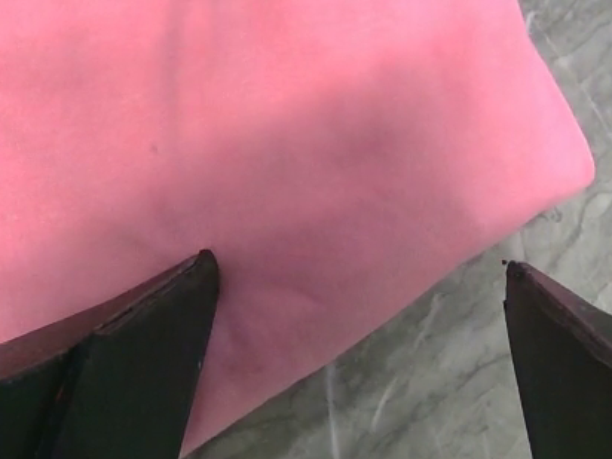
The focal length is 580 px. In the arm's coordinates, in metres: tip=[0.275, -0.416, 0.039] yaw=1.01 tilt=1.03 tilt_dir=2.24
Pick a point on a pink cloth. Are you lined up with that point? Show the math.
Pink cloth: pixel (253, 51)
Going straight down, the gripper lands at: (338, 269)
Gap right in the image ~ -0.025 m
Gap up in the image ~ 0.057 m
Image right, in the arm's axes = (cos(yaw), sin(yaw)) = (cos(1.01), sin(1.01)) = (0.532, 0.847)
Image up, in the arm's axes = (-sin(yaw), cos(yaw)) = (-0.847, 0.532)
Move = gap right * image right + gap up * image up = -0.025 * (0.532, 0.847) + 0.057 * (-0.847, 0.532) = (-0.062, 0.009) m
New position = tip + move = (0.275, -0.416) + (-0.062, 0.009) = (0.213, -0.407) m
Length of the move = sqrt((-0.062)**2 + 0.009**2) = 0.063 m
Lined up (within 0.02 m)? 0.063 >= 0.02, so no
